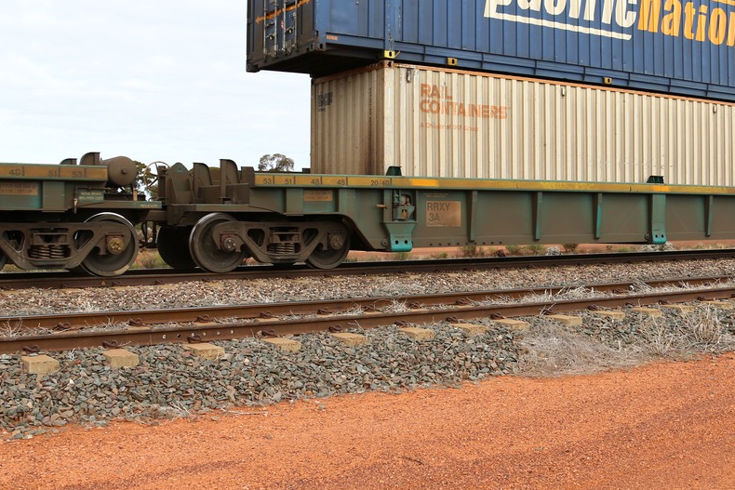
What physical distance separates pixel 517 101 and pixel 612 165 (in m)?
2.18

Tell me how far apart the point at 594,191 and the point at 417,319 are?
621cm

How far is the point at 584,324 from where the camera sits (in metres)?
7.40

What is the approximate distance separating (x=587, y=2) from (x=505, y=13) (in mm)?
1737

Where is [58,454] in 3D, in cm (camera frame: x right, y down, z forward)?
(-156, 106, 430)

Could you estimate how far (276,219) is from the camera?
1088cm

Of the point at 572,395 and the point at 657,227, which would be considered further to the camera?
the point at 657,227

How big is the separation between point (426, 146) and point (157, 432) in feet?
24.9

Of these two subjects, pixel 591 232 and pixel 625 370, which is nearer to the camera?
pixel 625 370

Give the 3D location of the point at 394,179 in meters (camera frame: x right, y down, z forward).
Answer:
(0.37, -0.89, 10.99)

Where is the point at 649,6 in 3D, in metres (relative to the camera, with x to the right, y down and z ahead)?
(4.99, -4.22, 13.65)

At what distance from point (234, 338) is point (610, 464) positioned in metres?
3.47

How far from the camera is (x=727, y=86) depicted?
47.8ft

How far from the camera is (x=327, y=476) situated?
12.8 feet

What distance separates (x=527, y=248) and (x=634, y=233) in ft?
28.7

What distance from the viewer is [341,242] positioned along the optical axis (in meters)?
11.2

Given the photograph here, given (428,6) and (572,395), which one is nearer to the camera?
(572,395)

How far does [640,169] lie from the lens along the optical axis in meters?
13.4

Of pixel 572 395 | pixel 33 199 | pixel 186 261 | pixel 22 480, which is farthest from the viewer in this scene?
pixel 186 261

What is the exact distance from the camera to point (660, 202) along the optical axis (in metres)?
13.2

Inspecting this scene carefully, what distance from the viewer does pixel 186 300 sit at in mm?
8836

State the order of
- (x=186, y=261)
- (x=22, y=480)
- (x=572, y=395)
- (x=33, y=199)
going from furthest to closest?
(x=186, y=261) → (x=33, y=199) → (x=572, y=395) → (x=22, y=480)

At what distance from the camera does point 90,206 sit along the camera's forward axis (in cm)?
995
